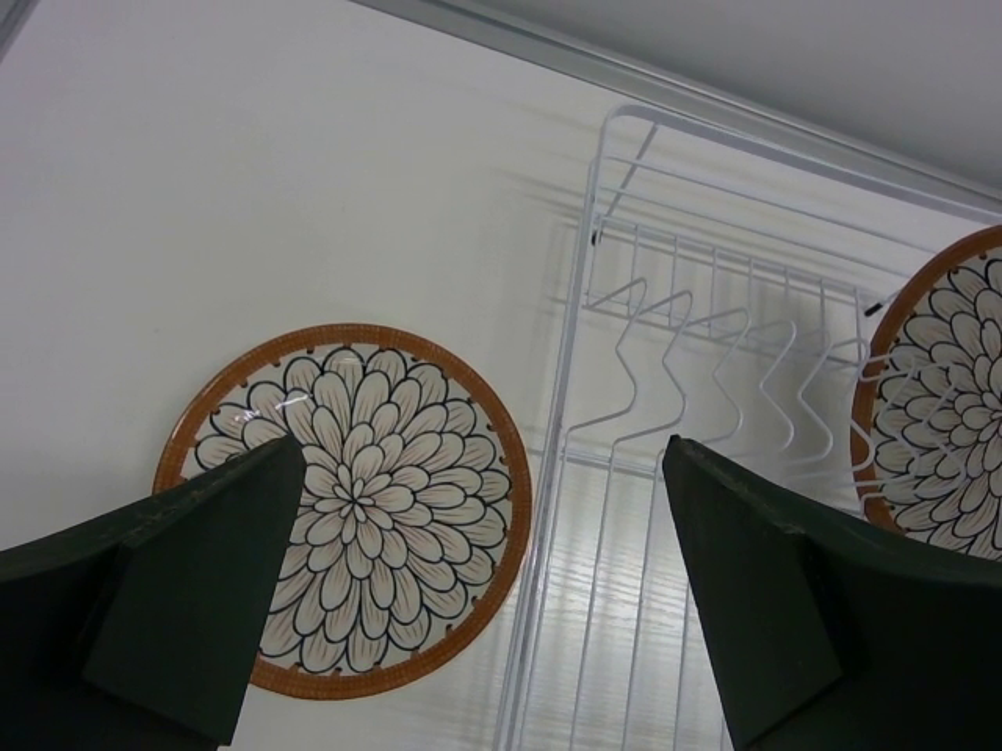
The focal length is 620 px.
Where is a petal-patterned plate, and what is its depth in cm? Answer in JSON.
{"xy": [409, 540], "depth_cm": 36.4}
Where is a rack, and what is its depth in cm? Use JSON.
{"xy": [725, 301], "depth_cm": 47.0}
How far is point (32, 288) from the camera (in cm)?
36.7
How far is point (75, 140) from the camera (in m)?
0.40
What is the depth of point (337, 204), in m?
0.42
